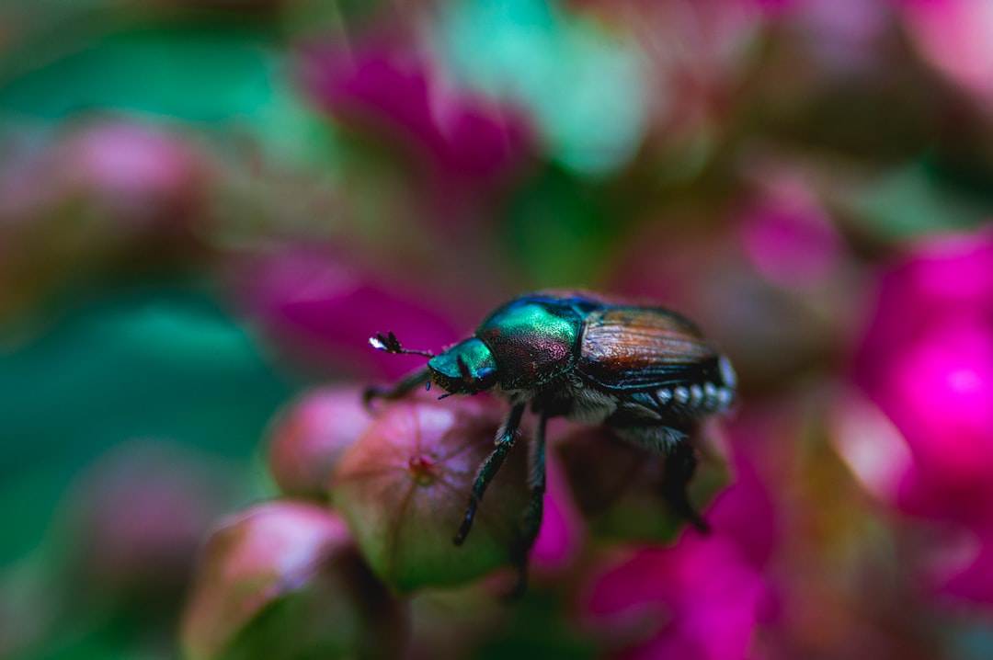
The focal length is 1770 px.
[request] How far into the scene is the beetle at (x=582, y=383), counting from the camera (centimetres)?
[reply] I'd estimate 6.7 centimetres.
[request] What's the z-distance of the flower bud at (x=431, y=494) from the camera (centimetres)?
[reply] Approximately 6.0 centimetres.
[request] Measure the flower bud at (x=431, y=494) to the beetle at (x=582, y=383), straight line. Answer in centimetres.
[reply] Approximately 1.0 centimetres.
